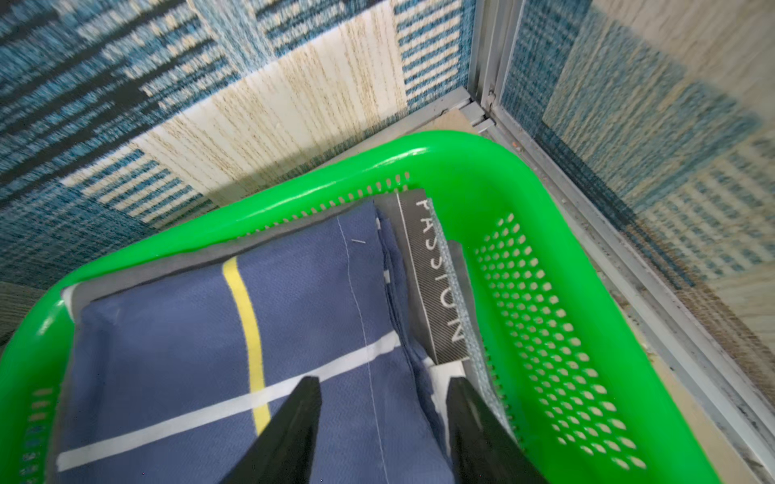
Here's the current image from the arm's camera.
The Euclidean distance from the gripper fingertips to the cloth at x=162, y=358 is 16.1 cm.
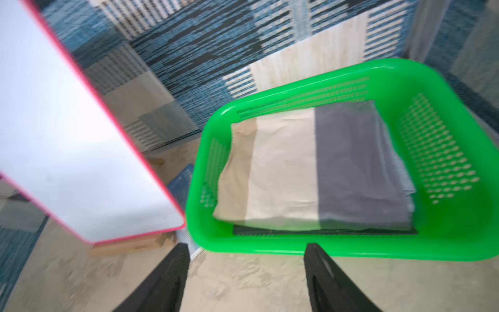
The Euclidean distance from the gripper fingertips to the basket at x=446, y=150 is 27.8 cm.
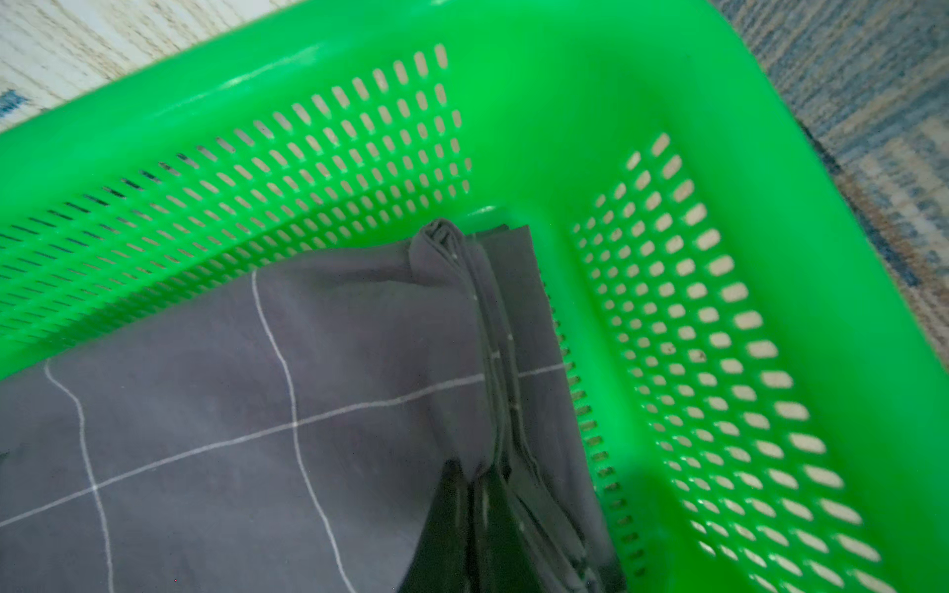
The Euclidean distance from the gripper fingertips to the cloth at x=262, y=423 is 7.5 cm.
